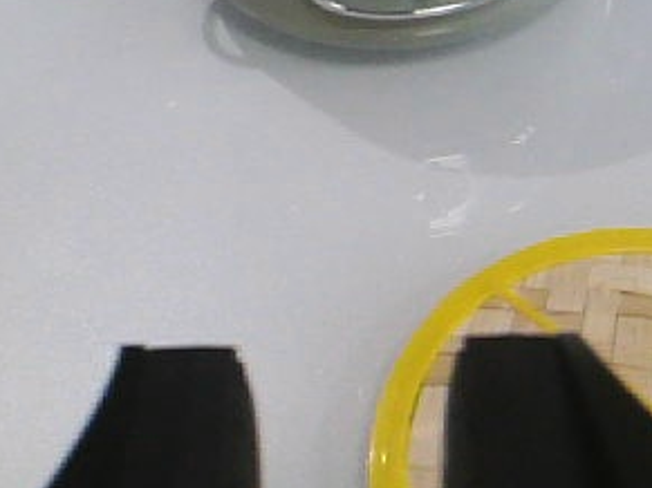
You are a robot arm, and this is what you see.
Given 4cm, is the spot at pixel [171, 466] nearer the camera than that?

Nope.

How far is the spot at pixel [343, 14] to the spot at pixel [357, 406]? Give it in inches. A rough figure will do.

7in.

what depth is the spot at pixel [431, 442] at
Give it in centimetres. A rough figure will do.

42cm.

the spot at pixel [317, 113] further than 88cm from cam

Nope.

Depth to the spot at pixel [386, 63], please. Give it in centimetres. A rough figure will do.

58cm.

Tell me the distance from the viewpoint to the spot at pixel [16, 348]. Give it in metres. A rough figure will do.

0.49m.

